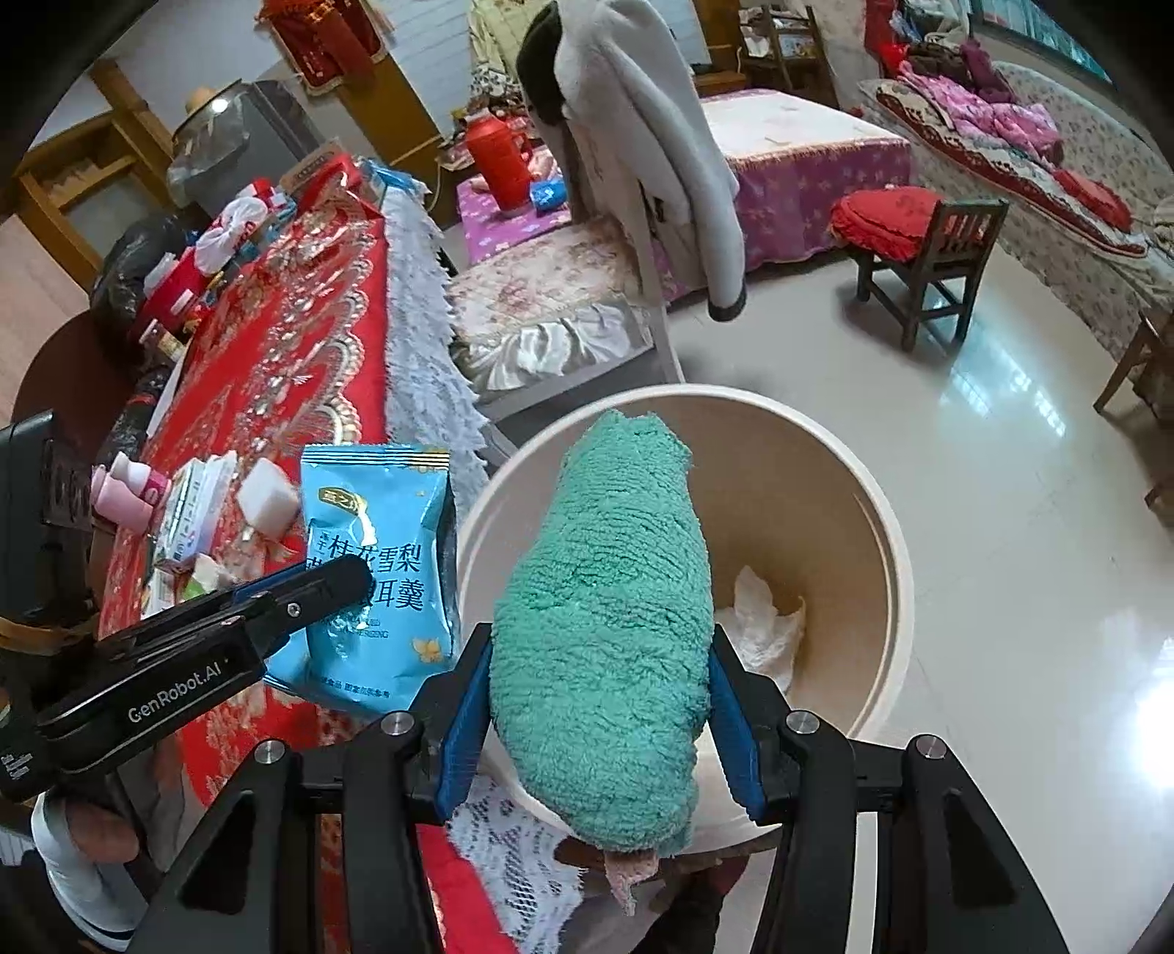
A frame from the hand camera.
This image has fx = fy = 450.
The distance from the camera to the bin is 19 centimeters.
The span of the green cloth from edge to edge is 5 centimeters.
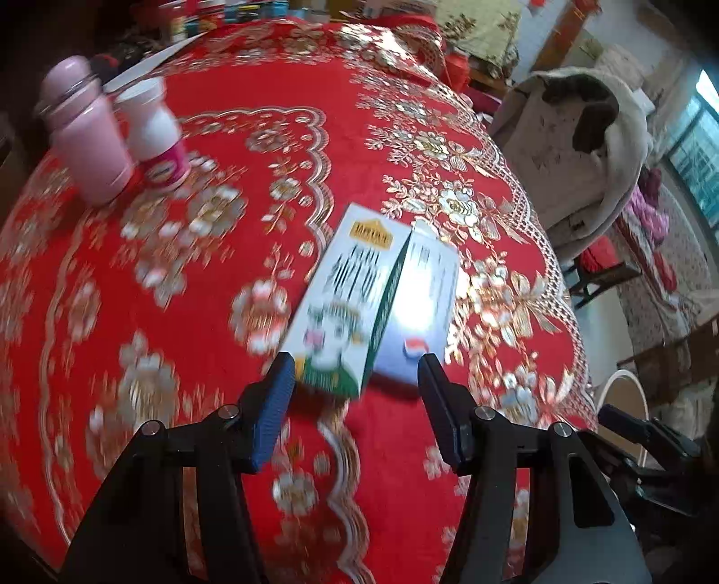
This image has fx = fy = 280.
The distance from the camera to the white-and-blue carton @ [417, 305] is 18 centimeters.
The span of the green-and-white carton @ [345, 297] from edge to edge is 5 centimeters.
